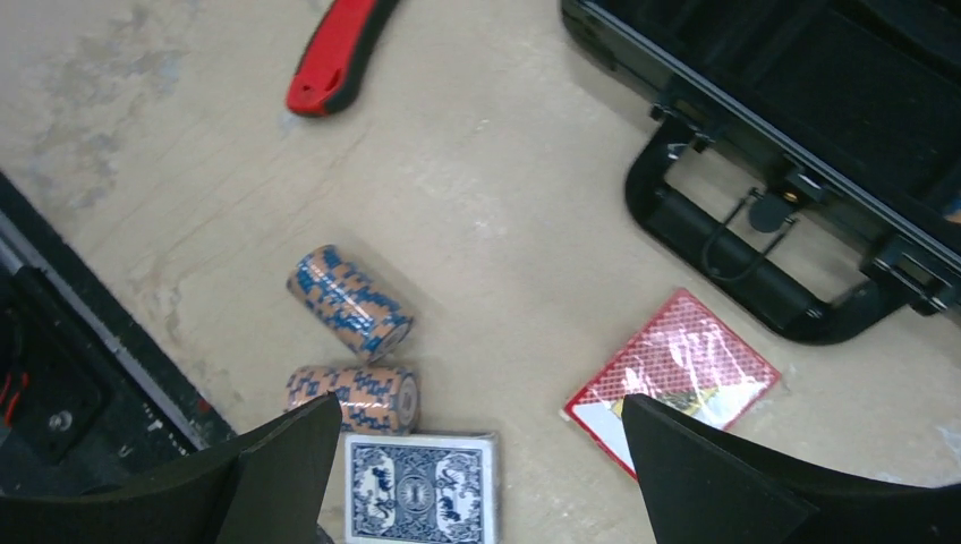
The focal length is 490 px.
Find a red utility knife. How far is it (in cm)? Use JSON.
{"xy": [325, 85], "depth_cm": 30.3}
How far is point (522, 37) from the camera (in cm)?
29.8
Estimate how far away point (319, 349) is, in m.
0.319
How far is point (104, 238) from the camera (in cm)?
36.0
